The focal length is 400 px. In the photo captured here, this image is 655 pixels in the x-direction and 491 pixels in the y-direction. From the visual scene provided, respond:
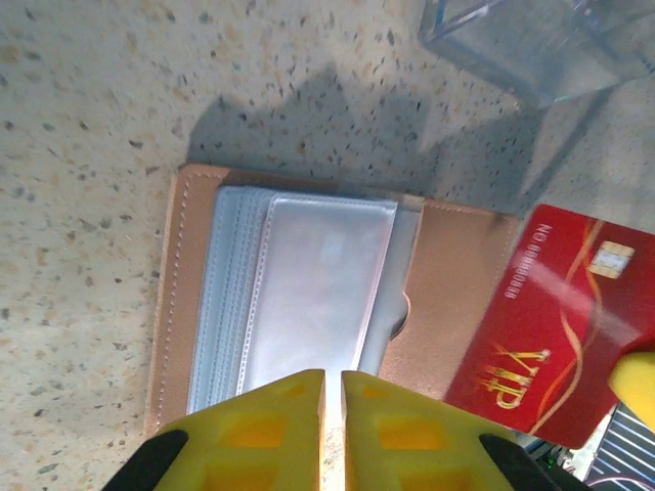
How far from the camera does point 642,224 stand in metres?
0.400

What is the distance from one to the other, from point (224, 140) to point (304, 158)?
0.095 feet

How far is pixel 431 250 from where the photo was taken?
0.172m

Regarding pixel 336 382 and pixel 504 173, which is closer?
pixel 336 382

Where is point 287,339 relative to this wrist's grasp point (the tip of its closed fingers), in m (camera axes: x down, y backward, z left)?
(-0.002, -0.042, 0.015)

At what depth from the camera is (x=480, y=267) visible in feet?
0.614

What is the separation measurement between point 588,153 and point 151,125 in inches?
11.13

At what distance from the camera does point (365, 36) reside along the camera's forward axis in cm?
13.4

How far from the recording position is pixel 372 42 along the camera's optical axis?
136 millimetres

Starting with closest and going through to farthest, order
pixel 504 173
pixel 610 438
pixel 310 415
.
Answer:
pixel 310 415 → pixel 504 173 → pixel 610 438

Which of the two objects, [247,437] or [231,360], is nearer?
[247,437]

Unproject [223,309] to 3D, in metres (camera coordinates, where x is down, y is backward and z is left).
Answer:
(0.020, -0.121, 0.032)

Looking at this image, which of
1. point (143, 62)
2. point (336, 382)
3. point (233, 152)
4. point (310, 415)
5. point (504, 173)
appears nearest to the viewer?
point (310, 415)

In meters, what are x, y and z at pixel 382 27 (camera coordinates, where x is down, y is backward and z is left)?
(-0.075, -0.137, -0.019)

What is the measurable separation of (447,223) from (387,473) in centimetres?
13.3

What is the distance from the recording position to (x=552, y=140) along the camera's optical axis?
23.4cm

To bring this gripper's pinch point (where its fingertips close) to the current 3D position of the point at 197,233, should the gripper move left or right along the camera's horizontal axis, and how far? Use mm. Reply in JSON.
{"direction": "left", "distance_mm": 38}

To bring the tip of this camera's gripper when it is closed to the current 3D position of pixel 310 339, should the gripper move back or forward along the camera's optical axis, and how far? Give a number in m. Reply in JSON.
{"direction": "forward", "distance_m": 0.049}

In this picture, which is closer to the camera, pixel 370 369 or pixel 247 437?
pixel 247 437

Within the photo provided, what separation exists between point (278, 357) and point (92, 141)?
0.279 ft

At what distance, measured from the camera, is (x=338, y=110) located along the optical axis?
13.7 cm

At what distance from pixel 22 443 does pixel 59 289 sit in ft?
0.151

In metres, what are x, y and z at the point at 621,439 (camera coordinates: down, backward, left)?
(0.305, -0.619, -0.462)

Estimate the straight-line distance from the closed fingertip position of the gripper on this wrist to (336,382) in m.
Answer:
0.069

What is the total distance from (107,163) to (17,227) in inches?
0.99

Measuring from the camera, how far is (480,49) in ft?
0.560

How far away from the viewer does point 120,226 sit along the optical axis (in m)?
0.107
